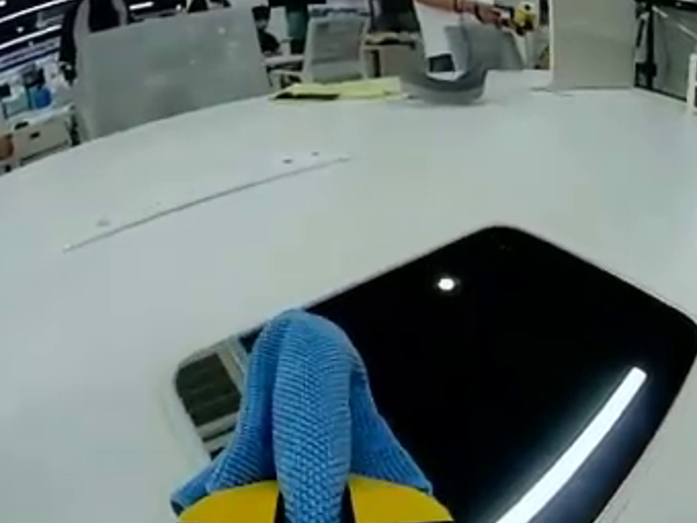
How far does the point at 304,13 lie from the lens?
11.880ft

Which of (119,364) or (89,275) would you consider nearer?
(119,364)

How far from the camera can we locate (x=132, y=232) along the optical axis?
327 mm

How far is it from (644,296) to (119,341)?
291 millimetres

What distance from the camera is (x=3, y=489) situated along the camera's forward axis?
11.7cm

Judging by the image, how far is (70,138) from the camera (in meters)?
2.078

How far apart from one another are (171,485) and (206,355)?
0.066 m

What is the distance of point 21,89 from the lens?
4.404 meters

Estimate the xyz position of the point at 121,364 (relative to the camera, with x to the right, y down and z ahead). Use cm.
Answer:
(-11.1, 5.0, 18.7)

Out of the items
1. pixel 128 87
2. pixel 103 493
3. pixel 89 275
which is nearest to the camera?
pixel 103 493

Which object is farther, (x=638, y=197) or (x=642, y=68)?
(x=642, y=68)

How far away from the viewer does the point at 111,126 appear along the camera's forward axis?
2.857 ft

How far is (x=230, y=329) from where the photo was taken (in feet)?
0.685

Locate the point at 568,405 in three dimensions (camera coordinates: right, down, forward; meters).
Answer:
(0.088, 0.054, 0.148)

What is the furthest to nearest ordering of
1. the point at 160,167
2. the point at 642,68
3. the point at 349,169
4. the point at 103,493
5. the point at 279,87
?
the point at 279,87
the point at 642,68
the point at 160,167
the point at 349,169
the point at 103,493

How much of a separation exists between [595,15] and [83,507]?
1.476 meters

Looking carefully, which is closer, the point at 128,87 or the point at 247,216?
the point at 247,216

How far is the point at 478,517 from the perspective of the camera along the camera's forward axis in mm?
112

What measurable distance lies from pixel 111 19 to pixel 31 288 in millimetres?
2111

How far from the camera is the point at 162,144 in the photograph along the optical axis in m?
0.612

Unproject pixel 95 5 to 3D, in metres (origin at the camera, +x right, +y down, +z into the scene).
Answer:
(-1.205, -1.317, 1.600)

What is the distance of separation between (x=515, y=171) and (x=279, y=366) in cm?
35.0

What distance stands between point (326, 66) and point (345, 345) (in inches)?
105.16
